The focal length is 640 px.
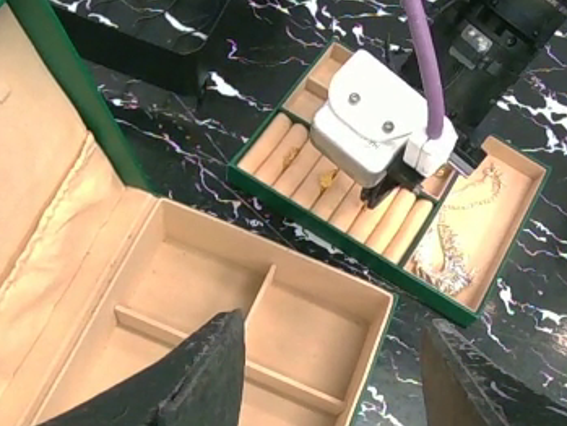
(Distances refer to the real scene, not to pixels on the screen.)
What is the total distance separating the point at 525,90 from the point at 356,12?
0.562 feet

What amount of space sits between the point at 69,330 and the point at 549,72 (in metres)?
0.475

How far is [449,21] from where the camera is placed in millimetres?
335

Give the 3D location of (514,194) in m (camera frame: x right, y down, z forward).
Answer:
(0.193, -0.016, 0.515)

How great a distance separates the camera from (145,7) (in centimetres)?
56.3

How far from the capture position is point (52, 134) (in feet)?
1.139

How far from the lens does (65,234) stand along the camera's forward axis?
366 mm

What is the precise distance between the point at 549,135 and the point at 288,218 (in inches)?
10.01

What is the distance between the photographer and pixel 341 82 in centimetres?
29.2

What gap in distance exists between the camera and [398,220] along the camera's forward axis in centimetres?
47.6

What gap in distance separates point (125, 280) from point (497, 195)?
0.985 ft

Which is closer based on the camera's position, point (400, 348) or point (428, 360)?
point (428, 360)

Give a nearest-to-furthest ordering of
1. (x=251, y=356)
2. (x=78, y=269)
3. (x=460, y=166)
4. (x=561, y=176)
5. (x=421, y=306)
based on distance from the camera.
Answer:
1. (x=460, y=166)
2. (x=78, y=269)
3. (x=251, y=356)
4. (x=421, y=306)
5. (x=561, y=176)

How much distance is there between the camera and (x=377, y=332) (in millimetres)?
392

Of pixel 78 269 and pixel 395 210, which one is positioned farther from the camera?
pixel 395 210

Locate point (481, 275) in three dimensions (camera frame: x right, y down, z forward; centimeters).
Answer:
(15.4, 4.9, 47.8)

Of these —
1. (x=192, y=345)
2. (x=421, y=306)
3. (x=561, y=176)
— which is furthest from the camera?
(x=561, y=176)

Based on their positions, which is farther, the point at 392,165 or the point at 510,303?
the point at 510,303

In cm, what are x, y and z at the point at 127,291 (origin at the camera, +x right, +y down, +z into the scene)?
(-10.3, 5.3, 42.8)

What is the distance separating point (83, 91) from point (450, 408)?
0.291 m

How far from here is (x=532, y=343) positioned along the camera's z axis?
18.26 inches

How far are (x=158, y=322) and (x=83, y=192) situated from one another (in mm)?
109

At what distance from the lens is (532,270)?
49.1 centimetres
